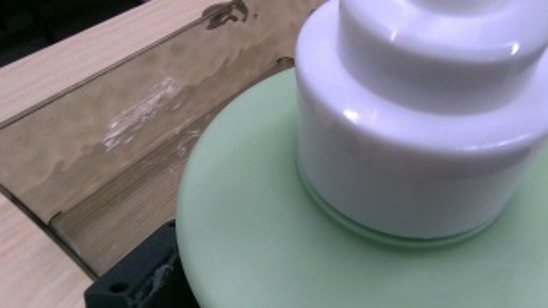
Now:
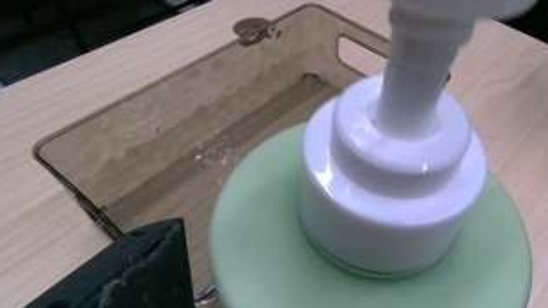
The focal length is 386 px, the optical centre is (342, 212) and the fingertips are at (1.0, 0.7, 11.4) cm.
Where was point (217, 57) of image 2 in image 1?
[176, 40]
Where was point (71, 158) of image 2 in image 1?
[12, 159]
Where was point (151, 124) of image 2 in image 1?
[107, 118]
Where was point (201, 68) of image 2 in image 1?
[159, 52]
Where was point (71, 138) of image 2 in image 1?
[9, 137]
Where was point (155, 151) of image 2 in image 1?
[115, 148]
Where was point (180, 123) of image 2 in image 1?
[140, 116]
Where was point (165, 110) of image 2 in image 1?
[122, 102]
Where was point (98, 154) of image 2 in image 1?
[46, 154]
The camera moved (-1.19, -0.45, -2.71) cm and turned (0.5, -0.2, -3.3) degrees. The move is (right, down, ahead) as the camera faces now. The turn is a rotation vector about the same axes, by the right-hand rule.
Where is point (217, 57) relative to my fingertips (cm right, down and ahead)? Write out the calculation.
Same point in image 1: (176, 40)
Lens distortion: small
Corrected for the turn = (176, 40) rotated by (-0.5, 0.2, 3.3) degrees = (188, 35)
Parallax in x = 188 - 217 = -29 px
Pixels from centre = 188 - 342 = -154 px
Depth = (focal length * move right - pixels from centre * move ahead) / parallax = (386 * (-1.19) - (-154) * (-2.71)) / (-29) = (-459.34 - 417.34) / (-29) = -876.68 / (-29) = 30.2 cm
Right of the camera = (x - centre x) * depth / focal length = (217 - 342) * 30.2 / 386 = -9.8 cm
Down from the camera = (y - centre y) * depth / focal length = (57 - 212) * 30.2 / 386 = -12.1 cm
Offset = (right, down, depth) - fingertips = (-9.8, -12.1, 30.2) - (1.0, 0.7, 11.4) = (-10.8, -12.8, 18.8) cm
Between the fingers? no
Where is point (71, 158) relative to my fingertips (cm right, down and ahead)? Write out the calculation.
Same point in image 1: (12, 159)
Lens distortion: small
Corrected for the turn = (12, 159) rotated by (-0.5, 0.2, 3.3) degrees = (18, 144)
Parallax in x = 18 - 71 = -53 px
Pixels from centre = 18 - 342 = -324 px
Depth = (focal length * move right - pixels from centre * move ahead) / parallax = (386 * (-1.19) - (-324) * (-2.71)) / (-53) = (-459.34 - 878.04) / (-53) = -1337.38 / (-53) = 25.2 cm
Right of the camera = (x - centre x) * depth / focal length = (71 - 342) * 25.2 / 386 = -17.7 cm
Down from the camera = (y - centre y) * depth / focal length = (158 - 212) * 25.2 / 386 = -3.5 cm
Offset = (right, down, depth) - fingertips = (-17.7, -3.5, 25.2) - (1.0, 0.7, 11.4) = (-18.7, -4.2, 13.8) cm
Between the fingers? no
